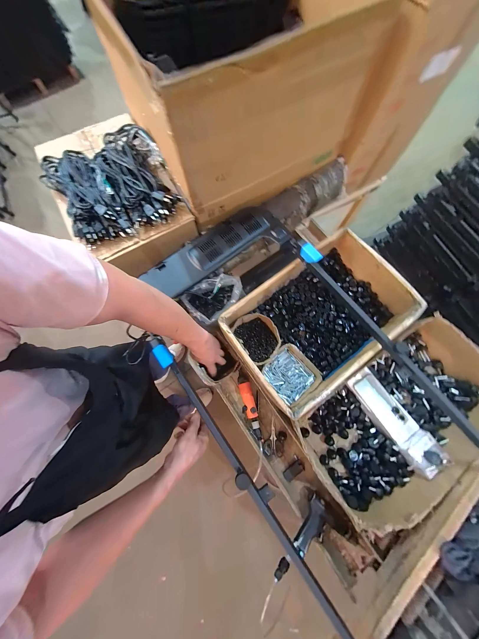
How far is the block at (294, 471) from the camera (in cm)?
68.0
